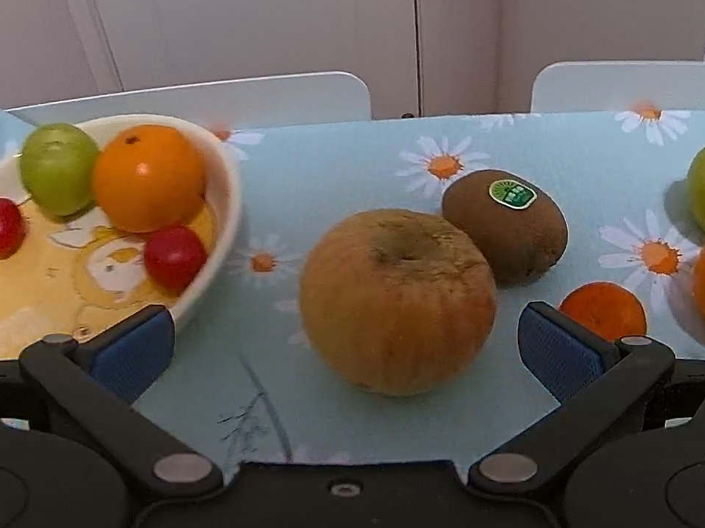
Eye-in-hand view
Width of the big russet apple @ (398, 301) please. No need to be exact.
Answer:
7 centimetres
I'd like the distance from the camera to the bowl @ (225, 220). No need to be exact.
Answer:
25 centimetres
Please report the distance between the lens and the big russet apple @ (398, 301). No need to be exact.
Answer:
17 centimetres
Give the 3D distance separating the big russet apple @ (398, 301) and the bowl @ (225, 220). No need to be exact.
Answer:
11 centimetres
